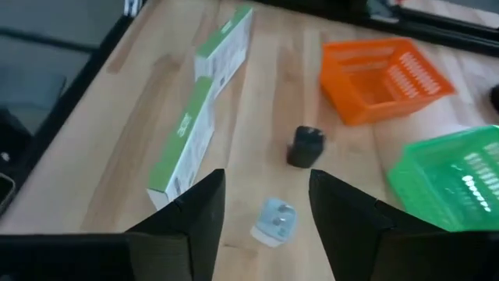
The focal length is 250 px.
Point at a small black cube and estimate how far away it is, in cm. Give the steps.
Pixel: (306, 146)
Edge pixels: (297, 167), (314, 128)
Size in the image = sqrt((314 - 297)^2 + (167 - 128)^2) = 43 px
Physical size ≈ 4.8 cm
Depth = focal length * physical size / size in the image = 250 * 4.8 / 43 = 27.9 cm
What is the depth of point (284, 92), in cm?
36.5
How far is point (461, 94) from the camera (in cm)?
42.0
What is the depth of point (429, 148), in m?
0.284
